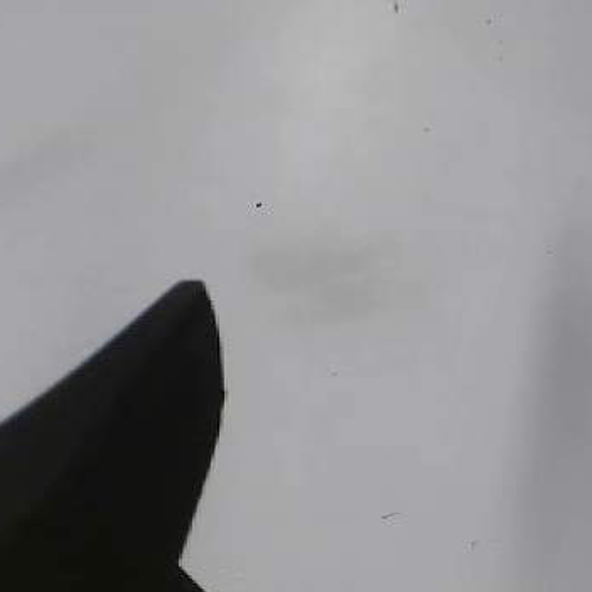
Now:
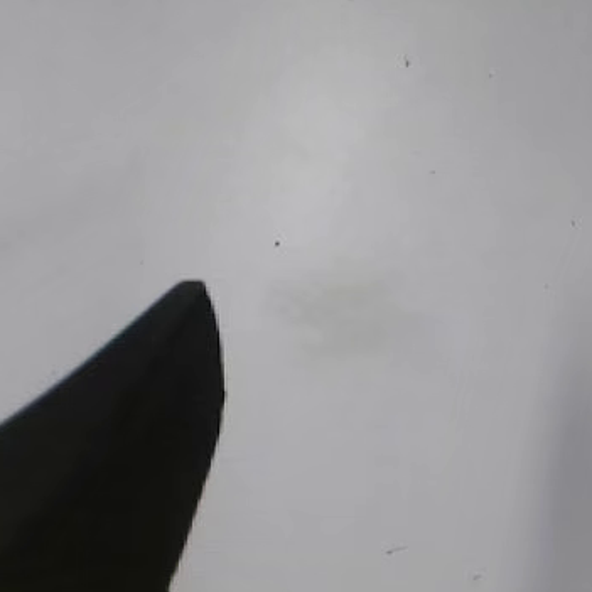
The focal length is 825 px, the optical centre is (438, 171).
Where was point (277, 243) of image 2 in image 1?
[258, 205]
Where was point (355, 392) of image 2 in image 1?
[344, 358]
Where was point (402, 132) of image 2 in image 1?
[390, 85]
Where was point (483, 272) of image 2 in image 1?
[477, 237]
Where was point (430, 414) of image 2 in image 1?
[422, 381]
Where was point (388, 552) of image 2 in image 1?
[380, 515]
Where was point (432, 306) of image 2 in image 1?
[423, 272]
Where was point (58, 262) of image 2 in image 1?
[30, 221]
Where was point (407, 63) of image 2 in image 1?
[395, 7]
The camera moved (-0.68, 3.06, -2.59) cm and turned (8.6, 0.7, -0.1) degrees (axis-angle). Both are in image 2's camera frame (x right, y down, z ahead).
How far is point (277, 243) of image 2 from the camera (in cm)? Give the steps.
Same point in image 1: (258, 205)
Lens distortion: small
Corrected for the turn = (258, 205) rotated by (-8.6, -0.7, 0.1) degrees = (244, 331)
Parallax in y = 331 - 243 = 88 px
Pixels from centre = 331 - 171 = 160 px
Depth = (focal length · move down - pixels from centre · move ahead) / parallax = (825 · 3.06 - 160 · (-2.59)) / 88 = (2524.5 - (-414.4)) / 88 = 2938.9 / 88 = 33.4 cm
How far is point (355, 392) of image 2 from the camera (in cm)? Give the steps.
Same point in image 1: (344, 358)
Lens distortion: small
Corrected for the turn = (344, 358) rotated by (-8.6, -0.7, 0.1) degrees = (329, 494)
Parallax in y = 494 - 392 = 102 px
Pixels from centre = 494 - 171 = 323 px
Depth = (focal length · move down - pixels from centre · move ahead) / parallax = (825 · 3.06 - 323 · (-2.59)) / 102 = (2524.5 - (-836.57)) / 102 = 3361.07 / 102 = 33.0 cm
